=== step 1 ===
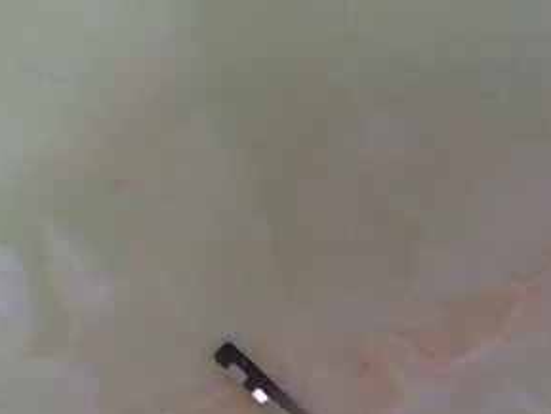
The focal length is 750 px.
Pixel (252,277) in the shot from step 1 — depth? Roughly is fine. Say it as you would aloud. Ten centimetres.
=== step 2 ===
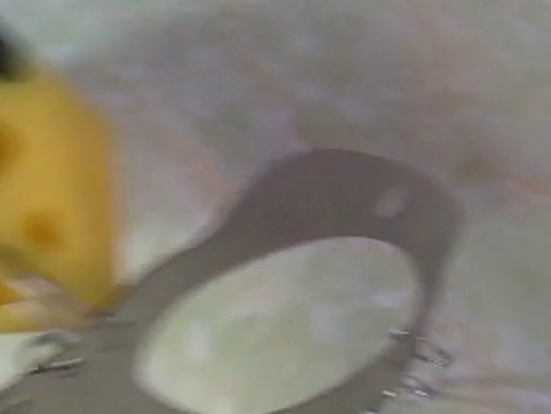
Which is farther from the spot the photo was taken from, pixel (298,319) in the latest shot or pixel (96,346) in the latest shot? Pixel (298,319) in the latest shot.
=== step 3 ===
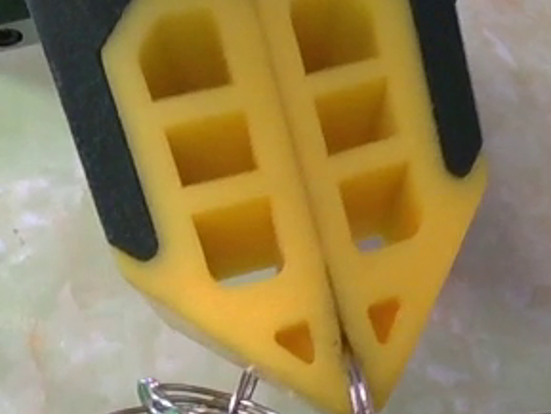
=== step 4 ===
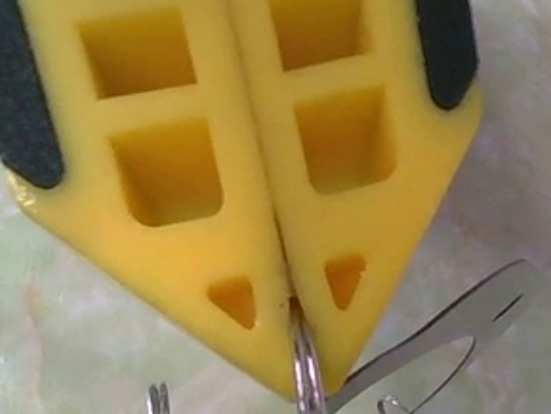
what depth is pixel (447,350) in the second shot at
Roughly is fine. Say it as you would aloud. Twenty-eight centimetres.
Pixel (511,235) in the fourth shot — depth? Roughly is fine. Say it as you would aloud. Thirty-one centimetres.
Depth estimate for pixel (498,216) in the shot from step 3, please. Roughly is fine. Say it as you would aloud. Thirty-five centimetres.
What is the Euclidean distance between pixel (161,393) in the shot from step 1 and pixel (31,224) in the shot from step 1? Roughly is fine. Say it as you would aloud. Three centimetres.
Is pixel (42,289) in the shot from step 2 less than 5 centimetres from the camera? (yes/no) No.
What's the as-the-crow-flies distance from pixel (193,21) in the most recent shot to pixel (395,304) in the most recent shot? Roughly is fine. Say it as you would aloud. Twenty-three centimetres.
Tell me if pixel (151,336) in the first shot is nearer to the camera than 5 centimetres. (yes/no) No.
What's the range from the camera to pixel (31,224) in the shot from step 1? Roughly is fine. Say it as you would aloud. Ten centimetres.
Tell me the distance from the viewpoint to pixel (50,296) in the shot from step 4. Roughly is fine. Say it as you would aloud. Twenty-eight centimetres.
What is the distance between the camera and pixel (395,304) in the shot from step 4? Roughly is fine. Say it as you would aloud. Twenty-nine centimetres.
